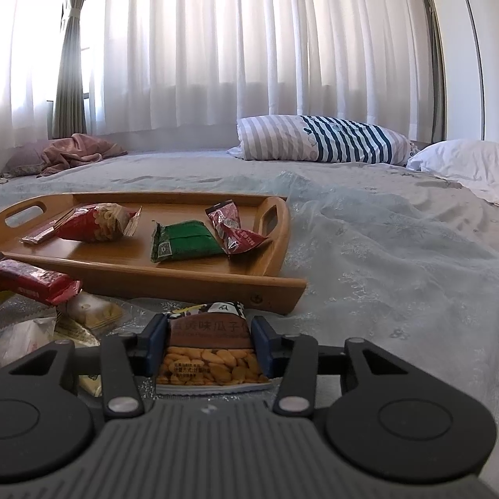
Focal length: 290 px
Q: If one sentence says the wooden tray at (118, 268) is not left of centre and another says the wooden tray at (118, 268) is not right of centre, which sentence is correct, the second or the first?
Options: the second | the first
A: the second
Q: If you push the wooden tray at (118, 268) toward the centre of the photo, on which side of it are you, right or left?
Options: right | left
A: left
